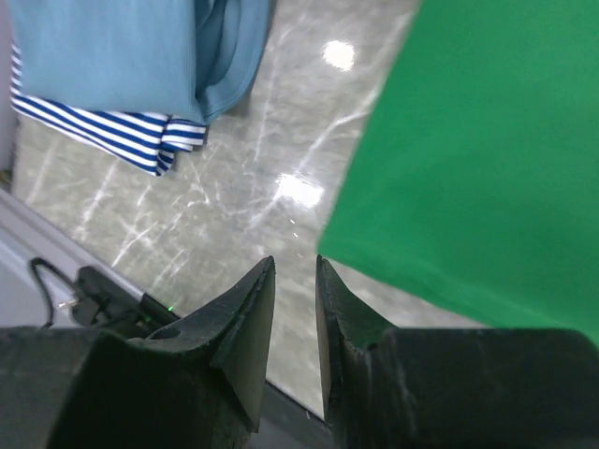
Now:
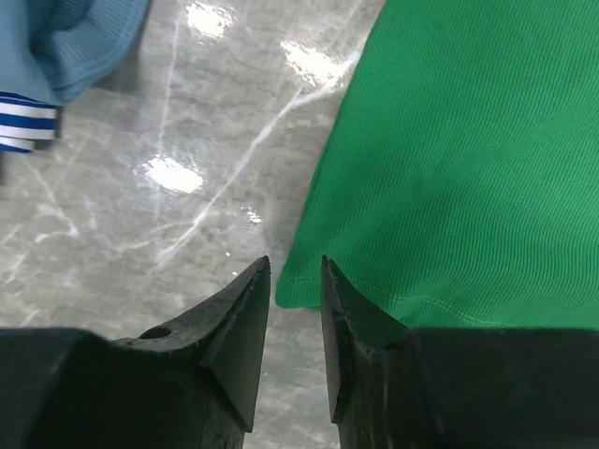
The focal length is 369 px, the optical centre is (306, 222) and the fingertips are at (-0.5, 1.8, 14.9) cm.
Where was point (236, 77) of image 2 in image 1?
[303, 106]
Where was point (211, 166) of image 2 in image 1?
[285, 163]
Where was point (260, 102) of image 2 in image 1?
[316, 122]
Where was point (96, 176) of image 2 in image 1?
[222, 167]
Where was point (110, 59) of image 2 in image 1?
[234, 98]
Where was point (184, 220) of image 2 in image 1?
[268, 197]
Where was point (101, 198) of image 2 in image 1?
[223, 181]
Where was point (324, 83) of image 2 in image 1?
[358, 109]
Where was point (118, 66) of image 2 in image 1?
[238, 102]
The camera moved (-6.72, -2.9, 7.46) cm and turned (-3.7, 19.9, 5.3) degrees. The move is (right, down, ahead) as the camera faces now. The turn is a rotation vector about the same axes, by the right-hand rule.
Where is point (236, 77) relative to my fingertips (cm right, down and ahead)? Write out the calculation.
Same point in image 1: (303, 106)
Lens distortion: small
Without the rotation = (303, 106) rotated by (3.7, -19.9, -5.3) degrees = (154, 77)
Shift in x = 154 - 236 = -82 px
Pixels from centre = 154 - 306 = -152 px
Depth = (focal length * move right - pixels from centre * move ahead) / shift = (369 * (-6.72) - (-152) * 7.46) / (-82) = (-2479.68 - (-1133.92)) / (-82) = -1345.76 / (-82) = 16.4 cm
Right of the camera = (x - centre x) * depth / focal length = (236 - 306) * 16.4 / 369 = -3.1 cm
Down from the camera = (y - centre y) * depth / focal length = (77 - 222) * 16.4 / 369 = -6.4 cm
Offset = (right, down, depth) - fingertips = (-3.1, -6.4, 16.4) - (-0.5, 1.8, 14.9) = (-2.6, -8.2, 1.5) cm
Would the fingertips close on that exact spot? no
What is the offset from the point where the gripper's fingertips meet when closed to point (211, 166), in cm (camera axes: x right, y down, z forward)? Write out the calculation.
Same point in image 1: (285, 163)
Lens distortion: small
Without the rotation = (285, 163) rotated by (3.7, -19.9, -5.3) degrees = (140, 140)
Shift in x = 140 - 211 = -71 px
Pixels from centre = 140 - 306 = -166 px
Depth = (focal length * move right - pixels from centre * move ahead) / shift = (369 * (-6.72) - (-166) * 7.46) / (-71) = (-2479.68 - (-1238.36)) / (-71) = -1241.32 / (-71) = 17.5 cm
Right of the camera = (x - centre x) * depth / focal length = (211 - 306) * 17.5 / 369 = -4.5 cm
Down from the camera = (y - centre y) * depth / focal length = (166 - 222) * 17.5 / 369 = -2.7 cm
Offset = (right, down, depth) - fingertips = (-4.5, -2.7, 17.5) - (-0.5, 1.8, 14.9) = (-4.0, -4.5, 2.6) cm
Would the fingertips close on that exact spot? no
